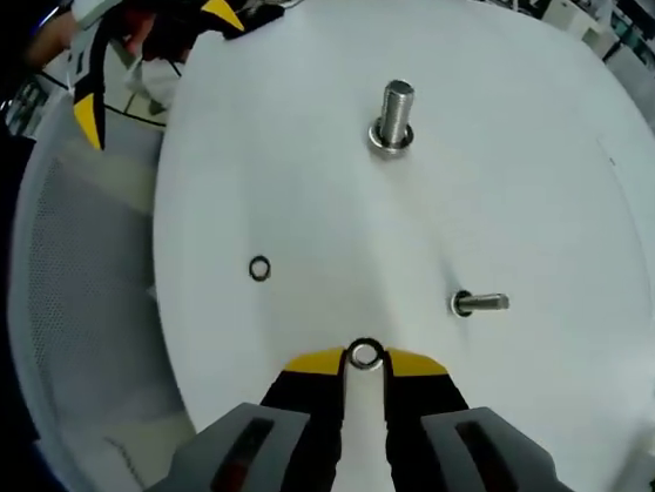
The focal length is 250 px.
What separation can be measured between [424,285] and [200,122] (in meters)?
0.27

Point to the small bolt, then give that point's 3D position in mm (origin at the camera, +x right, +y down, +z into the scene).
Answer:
(477, 303), at (86, 34, 123)

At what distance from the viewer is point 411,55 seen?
8.71 inches

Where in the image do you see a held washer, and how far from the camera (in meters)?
[366, 354], 0.121 meters

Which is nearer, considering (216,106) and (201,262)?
(201,262)

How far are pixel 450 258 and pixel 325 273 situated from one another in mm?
90

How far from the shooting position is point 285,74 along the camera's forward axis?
22.8 centimetres

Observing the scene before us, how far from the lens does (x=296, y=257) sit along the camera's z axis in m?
0.18

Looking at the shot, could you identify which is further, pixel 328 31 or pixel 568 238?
pixel 328 31

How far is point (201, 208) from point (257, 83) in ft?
0.50

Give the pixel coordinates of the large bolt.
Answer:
(390, 115)

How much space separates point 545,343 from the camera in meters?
0.14

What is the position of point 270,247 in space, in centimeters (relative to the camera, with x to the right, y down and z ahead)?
(-4.2, 0.1, 18.2)

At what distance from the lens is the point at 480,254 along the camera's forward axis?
0.532 feet

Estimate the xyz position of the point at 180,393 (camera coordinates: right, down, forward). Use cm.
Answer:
(-13.4, 12.9, 16.3)

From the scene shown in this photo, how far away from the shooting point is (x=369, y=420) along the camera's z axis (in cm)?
14.4

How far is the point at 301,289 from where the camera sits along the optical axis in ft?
0.56

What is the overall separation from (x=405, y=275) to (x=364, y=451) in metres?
0.14

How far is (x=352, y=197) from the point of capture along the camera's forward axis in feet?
0.60

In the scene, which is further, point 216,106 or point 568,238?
point 216,106
